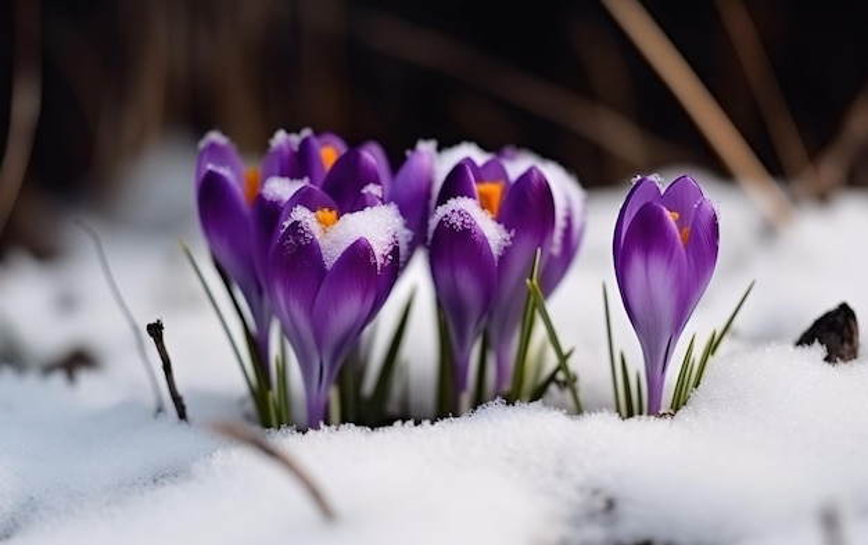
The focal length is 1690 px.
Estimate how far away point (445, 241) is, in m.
0.48
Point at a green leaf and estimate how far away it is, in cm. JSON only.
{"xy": [228, 333], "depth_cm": 52.7}
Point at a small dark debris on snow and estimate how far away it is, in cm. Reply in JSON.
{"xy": [835, 334], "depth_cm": 50.5}
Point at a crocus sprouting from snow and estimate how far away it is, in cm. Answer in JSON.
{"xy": [526, 229], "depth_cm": 49.5}
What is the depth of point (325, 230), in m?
0.48
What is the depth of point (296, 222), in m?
0.47
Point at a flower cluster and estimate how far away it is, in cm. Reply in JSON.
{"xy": [365, 241], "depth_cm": 46.7}
